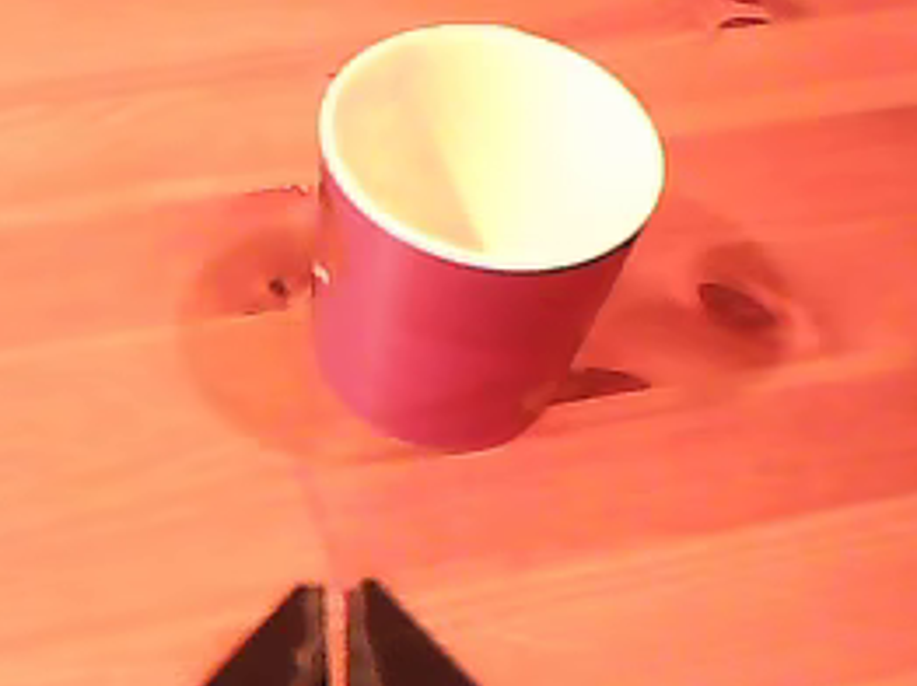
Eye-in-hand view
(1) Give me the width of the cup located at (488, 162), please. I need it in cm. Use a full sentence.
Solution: The estimated width of the cup located at (488, 162) is 7.4cm.
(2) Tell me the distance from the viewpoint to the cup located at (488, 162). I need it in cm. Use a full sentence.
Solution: The cup located at (488, 162) lies at roughly 42.8cm from the camera.
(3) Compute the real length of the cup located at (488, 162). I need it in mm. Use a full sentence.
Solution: The true length of the cup located at (488, 162), not its pixel size, is 108mm.
